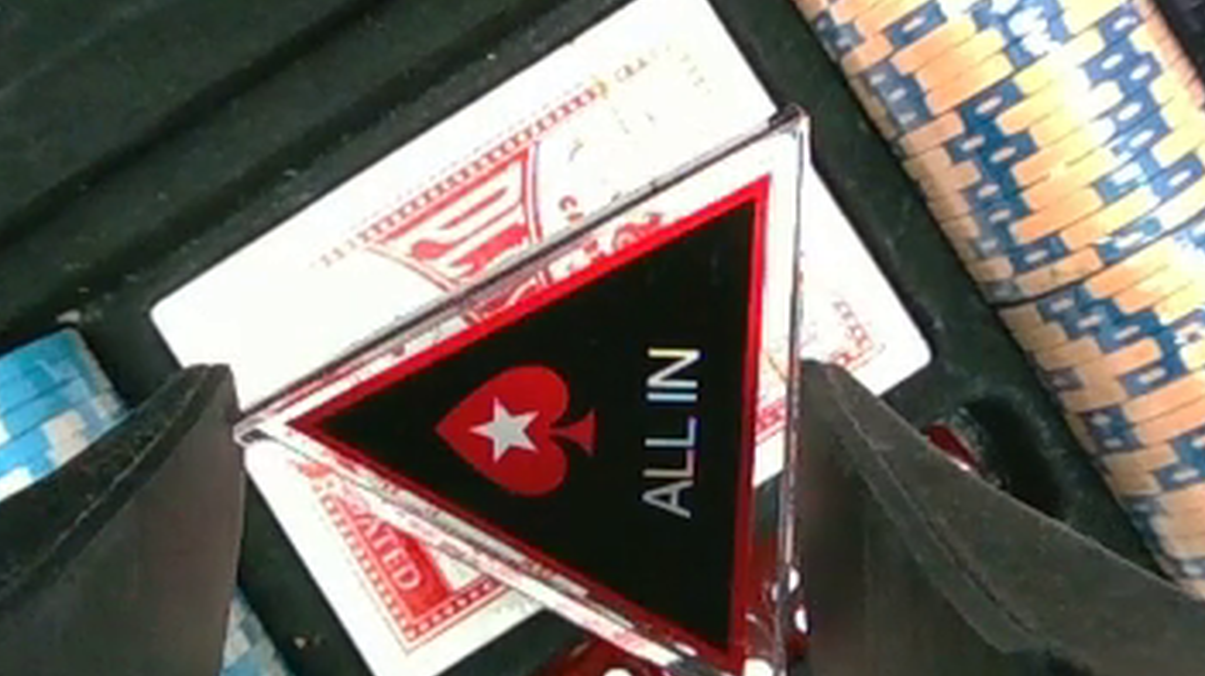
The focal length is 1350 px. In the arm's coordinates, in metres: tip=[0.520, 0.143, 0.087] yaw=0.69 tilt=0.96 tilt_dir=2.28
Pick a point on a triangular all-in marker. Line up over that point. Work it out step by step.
Triangular all-in marker: pixel (581, 420)
Going straight down, the gripper lands at: (523, 401)
Gap right in the picture ≈ 0.006 m
Gap up in the picture ≈ -0.002 m
Picture right, in the arm's axes = (cos(yaw), sin(yaw)) = (cos(0.69), sin(0.69)) = (0.771, 0.637)
Picture up, in the arm's axes = (-sin(yaw), cos(yaw)) = (-0.637, 0.771)
Move = gap right · picture right + gap up · picture up = 0.006 · (0.771, 0.637) + (-0.002) · (-0.637, 0.771) = (0.006, 0.002) m
Target = tip + move = (0.520, 0.143) + (0.006, 0.002) = (0.526, 0.145) m
Distance to move = √(0.006² + 0.002²) = 0.006 m
Lined up to begin with (within 0.02 m)? 0.006 < 0.02, so yes
